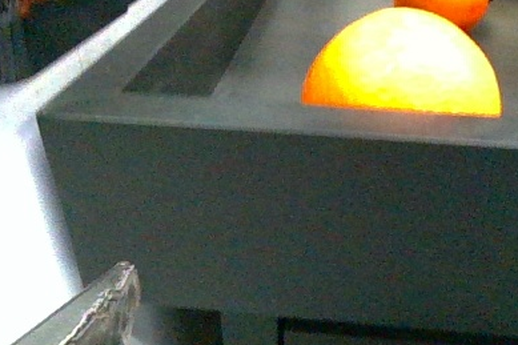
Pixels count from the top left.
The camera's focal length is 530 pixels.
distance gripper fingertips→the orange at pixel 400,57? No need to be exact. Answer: About 152 mm.
